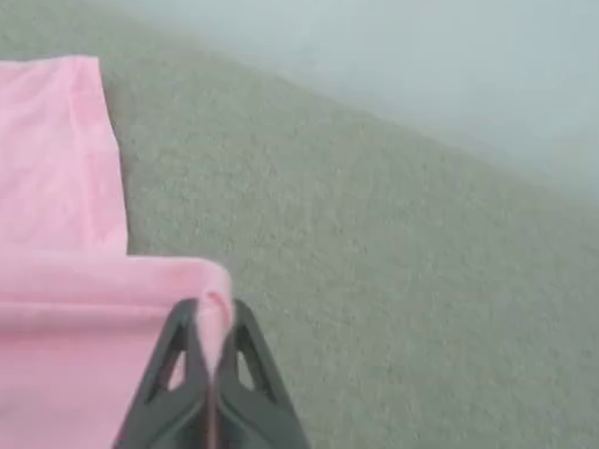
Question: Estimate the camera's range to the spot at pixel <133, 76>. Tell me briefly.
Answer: 13.1 inches or so.

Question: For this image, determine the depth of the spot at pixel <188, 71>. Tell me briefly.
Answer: 14.0 inches or so.

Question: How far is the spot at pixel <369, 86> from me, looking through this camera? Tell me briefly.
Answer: 20.4 inches or so.

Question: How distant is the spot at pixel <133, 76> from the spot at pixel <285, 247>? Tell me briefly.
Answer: roughly 5.6 inches

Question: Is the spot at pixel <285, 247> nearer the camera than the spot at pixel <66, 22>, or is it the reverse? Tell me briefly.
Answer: Looks like the spot at pixel <285, 247>.

